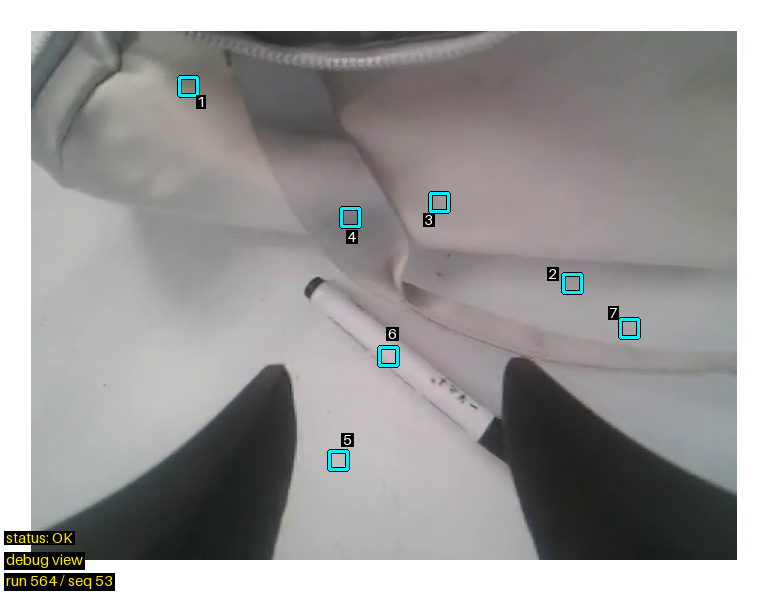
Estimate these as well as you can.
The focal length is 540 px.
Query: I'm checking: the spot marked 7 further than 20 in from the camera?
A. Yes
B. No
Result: B
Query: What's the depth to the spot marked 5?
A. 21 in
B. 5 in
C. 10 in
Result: C
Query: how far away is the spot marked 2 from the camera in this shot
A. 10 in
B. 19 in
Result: A
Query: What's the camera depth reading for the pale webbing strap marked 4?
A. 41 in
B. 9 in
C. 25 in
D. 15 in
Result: B
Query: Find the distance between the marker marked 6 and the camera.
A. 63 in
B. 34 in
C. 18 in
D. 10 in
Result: D
